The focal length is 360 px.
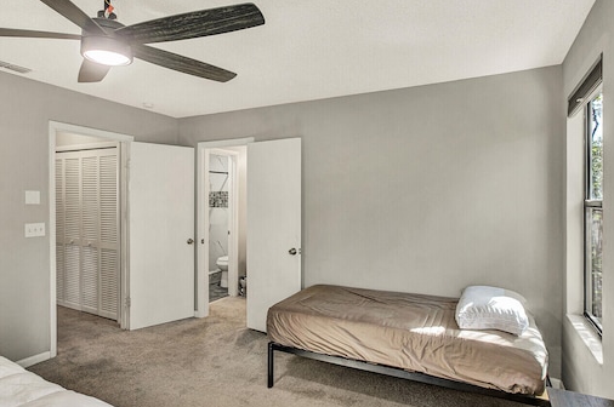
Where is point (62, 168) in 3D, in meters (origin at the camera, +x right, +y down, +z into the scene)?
(-3.23, -0.46, 4.85)

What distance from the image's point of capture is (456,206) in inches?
126

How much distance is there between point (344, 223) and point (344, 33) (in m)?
1.87

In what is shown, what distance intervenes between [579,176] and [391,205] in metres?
1.46

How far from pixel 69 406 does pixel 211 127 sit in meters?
3.50

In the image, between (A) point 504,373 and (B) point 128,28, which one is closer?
(B) point 128,28

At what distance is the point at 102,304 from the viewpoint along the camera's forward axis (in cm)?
450

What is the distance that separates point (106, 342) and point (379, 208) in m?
3.07

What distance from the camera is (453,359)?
7.41 feet

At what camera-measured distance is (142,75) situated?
125 inches

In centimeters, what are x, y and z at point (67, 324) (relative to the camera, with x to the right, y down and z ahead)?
(-279, 141, 425)

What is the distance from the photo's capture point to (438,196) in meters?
3.26

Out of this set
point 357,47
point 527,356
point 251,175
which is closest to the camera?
point 527,356

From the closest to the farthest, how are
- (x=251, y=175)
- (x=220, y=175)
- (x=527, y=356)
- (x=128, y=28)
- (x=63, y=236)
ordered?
(x=128, y=28) → (x=527, y=356) → (x=251, y=175) → (x=63, y=236) → (x=220, y=175)

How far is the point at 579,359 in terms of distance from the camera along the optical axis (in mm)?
2282

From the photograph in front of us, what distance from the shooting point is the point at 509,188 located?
301cm

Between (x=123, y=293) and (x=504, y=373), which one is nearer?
(x=504, y=373)

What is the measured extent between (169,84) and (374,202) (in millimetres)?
2229

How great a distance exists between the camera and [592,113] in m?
2.44

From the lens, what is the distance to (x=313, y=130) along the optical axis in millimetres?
3871

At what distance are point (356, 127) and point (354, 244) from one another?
1.17 metres

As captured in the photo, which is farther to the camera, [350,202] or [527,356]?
[350,202]

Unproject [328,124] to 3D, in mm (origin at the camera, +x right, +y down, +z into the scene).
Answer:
(223, -825, 3786)
